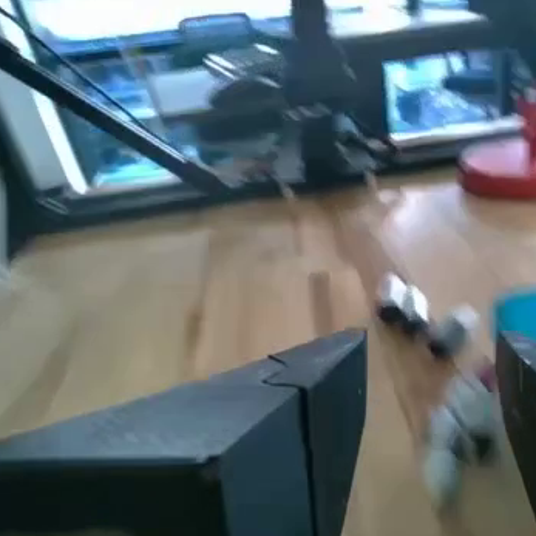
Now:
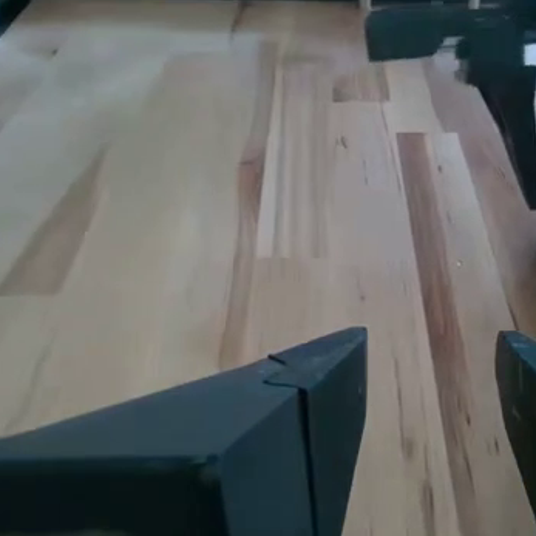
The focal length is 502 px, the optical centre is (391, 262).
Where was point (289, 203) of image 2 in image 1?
[222, 336]
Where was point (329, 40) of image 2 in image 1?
[261, 225]
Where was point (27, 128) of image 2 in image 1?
[22, 322]
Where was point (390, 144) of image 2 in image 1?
[302, 284]
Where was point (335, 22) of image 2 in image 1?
[267, 212]
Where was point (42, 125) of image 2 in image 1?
[34, 318]
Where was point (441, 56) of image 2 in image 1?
[346, 220]
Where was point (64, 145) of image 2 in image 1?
[49, 328]
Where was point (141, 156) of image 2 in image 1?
[109, 325]
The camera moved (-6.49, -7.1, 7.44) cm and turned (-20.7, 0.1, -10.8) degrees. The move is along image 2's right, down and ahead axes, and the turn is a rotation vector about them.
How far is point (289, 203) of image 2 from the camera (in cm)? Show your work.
Same point in image 1: (222, 336)
Lens distortion: small
Without the rotation = (222, 336) rotated by (20.7, -0.1, 10.8) degrees = (223, 119)
Disparity in y = 119 - 203 = -84 px
Pixels from centre = 119 - 262 = -143 px
Depth = (focal length * move down - pixels from centre * move ahead) / disparity = (502 * (-7.1) - (-143) * 7.44) / (-84) = (-3564.2 - (-1063.92)) / (-84) = -2500.28 / (-84) = 29.8 cm
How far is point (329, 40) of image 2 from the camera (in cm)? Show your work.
Same point in image 1: (261, 225)
Lens distortion: small
Without the rotation = (261, 225) rotated by (20.7, -0.1, 10.8) degrees = (274, 2)
Disparity in x = 274 - 329 = -55 px
Pixels from centre = 274 - 391 = -117 px
Depth = (focal length * move right - pixels from centre * move ahead) / disparity = (502 * (-6.49) - (-117) * 7.44) / (-55) = (-3257.98 - (-870.48)) / (-55) = -2387.5 / (-55) = 43.4 cm
